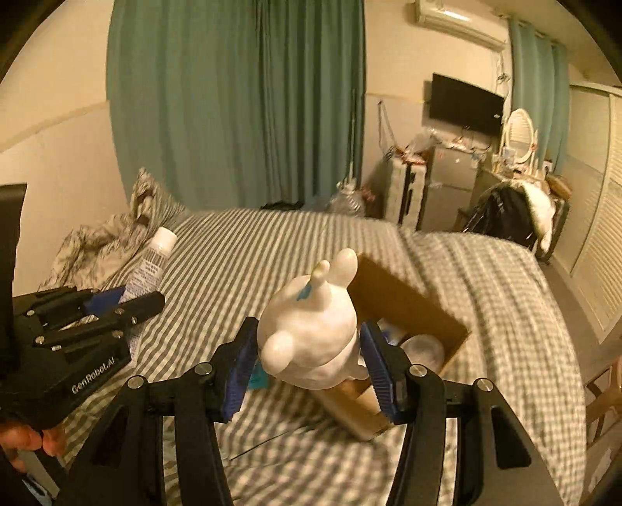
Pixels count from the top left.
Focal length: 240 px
**Question:** Find the depth of the white plush animal toy located at 315,334. In millimetres, please. Digits only.
**Answer:** 92

**Question:** For the open brown cardboard box located at 420,307 and pixel 417,284, whose distance to the camera is larger?
**Answer:** pixel 417,284

**Question:** Looking at this photo, what's the depth of pixel 403,128? In millimetres, please. Digits only.
**Answer:** 1722

**Question:** Looking at this photo, would you say pixel 504,169 is nearer to the camera than pixel 186,140?
**Answer:** Nope

**Question:** Based on this photo, what's the distance between the white plush animal toy located at 315,334 and the open brown cardboard box located at 420,307? In millimetres, please. Digits only.
**Answer:** 286

**Question:** closer one? pixel 432,118 / pixel 435,343
**Answer:** pixel 435,343

**Question:** Give me the depth of pixel 308,209. In millimetres, please. Digits only.
**Answer:** 1856

